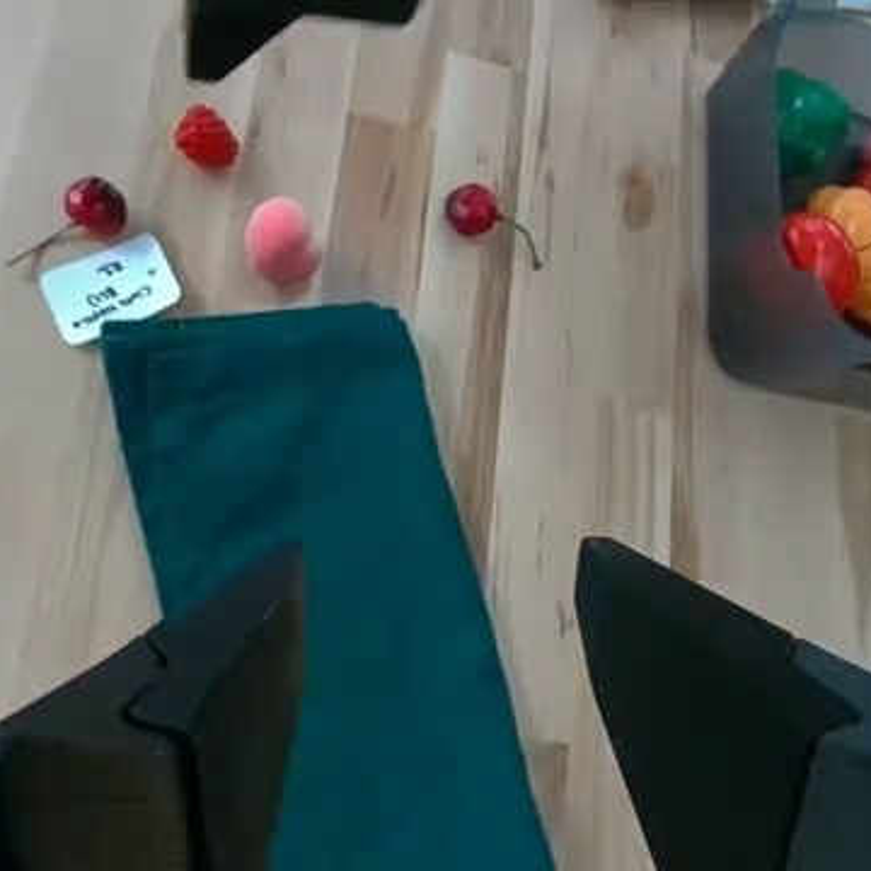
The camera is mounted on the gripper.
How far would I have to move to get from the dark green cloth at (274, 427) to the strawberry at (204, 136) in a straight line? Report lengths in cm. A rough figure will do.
13cm.
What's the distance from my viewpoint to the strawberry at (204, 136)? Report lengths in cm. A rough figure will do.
33cm.
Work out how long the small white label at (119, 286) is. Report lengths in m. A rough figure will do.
0.05m.
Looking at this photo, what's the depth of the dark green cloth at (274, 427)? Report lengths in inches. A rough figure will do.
12in.
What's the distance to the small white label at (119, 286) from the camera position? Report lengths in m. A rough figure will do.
0.32m.
